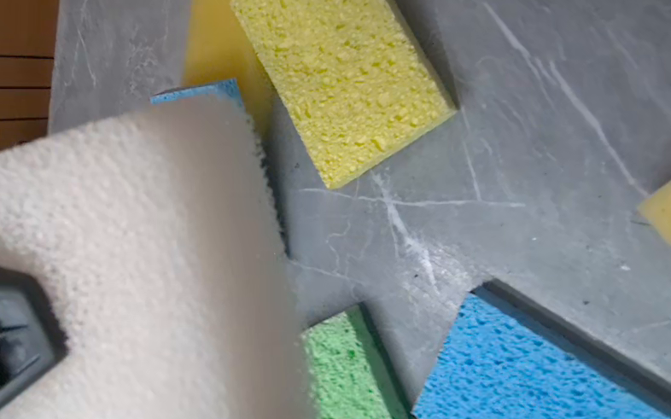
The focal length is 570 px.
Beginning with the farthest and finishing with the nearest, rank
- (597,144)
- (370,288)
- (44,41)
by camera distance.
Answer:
(44,41), (370,288), (597,144)

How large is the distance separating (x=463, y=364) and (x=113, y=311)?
24.4 cm

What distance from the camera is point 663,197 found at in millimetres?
241

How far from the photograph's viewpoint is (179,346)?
8.7 cm

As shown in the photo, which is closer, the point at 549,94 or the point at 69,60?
the point at 549,94

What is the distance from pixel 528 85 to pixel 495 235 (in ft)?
0.221

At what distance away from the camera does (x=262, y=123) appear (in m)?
0.378

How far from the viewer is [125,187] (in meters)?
0.084

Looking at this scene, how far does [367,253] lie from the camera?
34.8 cm

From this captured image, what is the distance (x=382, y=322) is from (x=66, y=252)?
0.276m

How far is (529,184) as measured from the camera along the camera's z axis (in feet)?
0.950

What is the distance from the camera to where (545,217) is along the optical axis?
0.287 meters

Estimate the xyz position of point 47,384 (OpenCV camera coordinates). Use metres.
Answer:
(-0.051, 0.029, 0.094)

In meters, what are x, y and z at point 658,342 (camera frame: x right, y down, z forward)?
(0.126, 0.050, 0.268)

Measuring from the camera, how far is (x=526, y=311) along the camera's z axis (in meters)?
0.298

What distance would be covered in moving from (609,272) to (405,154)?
107mm

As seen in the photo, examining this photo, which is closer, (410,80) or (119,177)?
(119,177)

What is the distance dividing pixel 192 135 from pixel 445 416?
0.854 ft

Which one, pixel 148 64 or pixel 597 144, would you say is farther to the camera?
pixel 148 64

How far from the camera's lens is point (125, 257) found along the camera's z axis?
0.086 meters

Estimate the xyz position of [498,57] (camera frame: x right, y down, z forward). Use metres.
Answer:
(0.072, -0.067, 0.291)

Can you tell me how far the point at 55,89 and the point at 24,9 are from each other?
9.8 cm

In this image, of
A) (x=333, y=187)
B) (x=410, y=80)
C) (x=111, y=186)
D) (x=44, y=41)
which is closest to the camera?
(x=111, y=186)
